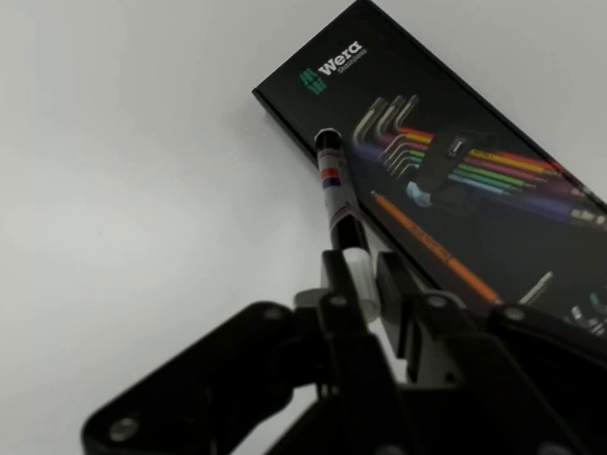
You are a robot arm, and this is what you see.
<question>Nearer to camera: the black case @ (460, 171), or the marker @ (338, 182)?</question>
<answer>The marker, by the look of it.</answer>
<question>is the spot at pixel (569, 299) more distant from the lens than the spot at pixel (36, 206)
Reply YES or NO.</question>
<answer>NO</answer>
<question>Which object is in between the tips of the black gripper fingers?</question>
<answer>A marker is between the gripper's fingertips.</answer>
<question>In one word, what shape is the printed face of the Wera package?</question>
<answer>Rectangular</answer>
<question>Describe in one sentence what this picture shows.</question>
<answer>A black robot gripper holds a marker beside a black Wera box printed with colorful hex keys, on a plain white surface.</answer>
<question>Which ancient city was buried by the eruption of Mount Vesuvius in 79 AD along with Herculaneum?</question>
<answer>Pompeii</answer>
